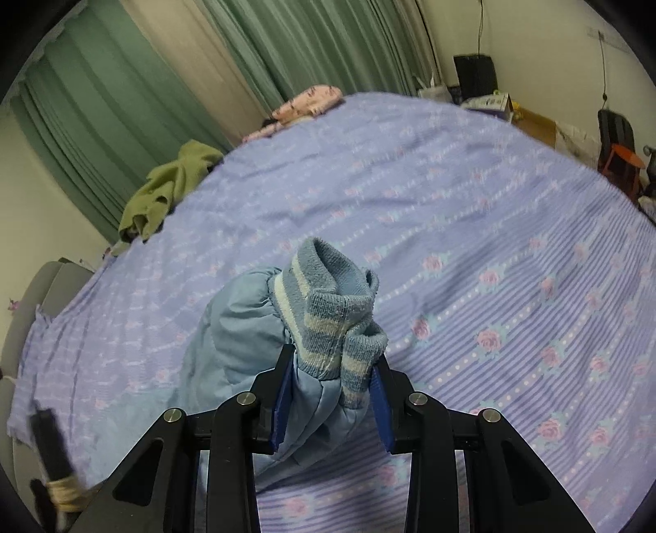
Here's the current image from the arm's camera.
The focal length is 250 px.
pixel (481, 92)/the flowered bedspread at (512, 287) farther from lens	Pixel (481, 92)
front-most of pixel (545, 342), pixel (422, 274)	Pixel (545, 342)
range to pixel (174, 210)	29.3 in
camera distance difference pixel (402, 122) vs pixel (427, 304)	11.2 in
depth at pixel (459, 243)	9.9 in
